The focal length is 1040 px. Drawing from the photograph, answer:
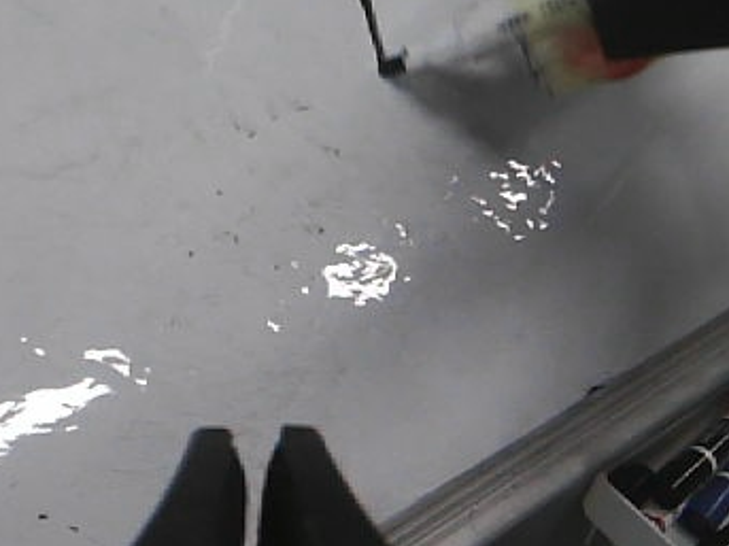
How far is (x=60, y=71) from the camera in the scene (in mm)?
239

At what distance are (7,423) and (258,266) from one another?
74 millimetres

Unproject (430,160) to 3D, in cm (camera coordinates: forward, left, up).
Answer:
(30.4, -1.9, 3.3)

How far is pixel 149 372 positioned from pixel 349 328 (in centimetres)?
5.9

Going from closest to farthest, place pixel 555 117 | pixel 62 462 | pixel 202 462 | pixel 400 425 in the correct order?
pixel 202 462 → pixel 62 462 → pixel 400 425 → pixel 555 117

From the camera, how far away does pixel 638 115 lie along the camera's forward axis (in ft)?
1.179

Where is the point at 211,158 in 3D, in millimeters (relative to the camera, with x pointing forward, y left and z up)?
(261, 38, 29)

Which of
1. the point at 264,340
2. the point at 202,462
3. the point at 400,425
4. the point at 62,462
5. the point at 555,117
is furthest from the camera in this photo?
the point at 555,117

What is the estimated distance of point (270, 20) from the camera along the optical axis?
0.276 metres

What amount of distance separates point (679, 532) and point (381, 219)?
0.979 ft

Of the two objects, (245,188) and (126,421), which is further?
(245,188)

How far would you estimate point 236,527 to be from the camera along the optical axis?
0.300ft

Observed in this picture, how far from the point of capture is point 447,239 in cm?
30.4

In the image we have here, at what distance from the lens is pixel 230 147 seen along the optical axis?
0.264 meters

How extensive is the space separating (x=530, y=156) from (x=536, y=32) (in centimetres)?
5.0

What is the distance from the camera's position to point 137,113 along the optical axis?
0.250m

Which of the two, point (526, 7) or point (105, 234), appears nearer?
point (105, 234)

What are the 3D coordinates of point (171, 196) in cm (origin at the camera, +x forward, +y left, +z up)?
(25.3, 4.7, 1.9)

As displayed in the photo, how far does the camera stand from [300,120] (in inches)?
10.96

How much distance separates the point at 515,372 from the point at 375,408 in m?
0.052

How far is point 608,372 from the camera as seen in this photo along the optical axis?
1.099 ft

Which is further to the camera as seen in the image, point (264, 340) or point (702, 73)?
point (702, 73)

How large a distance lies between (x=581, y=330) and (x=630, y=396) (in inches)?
1.01
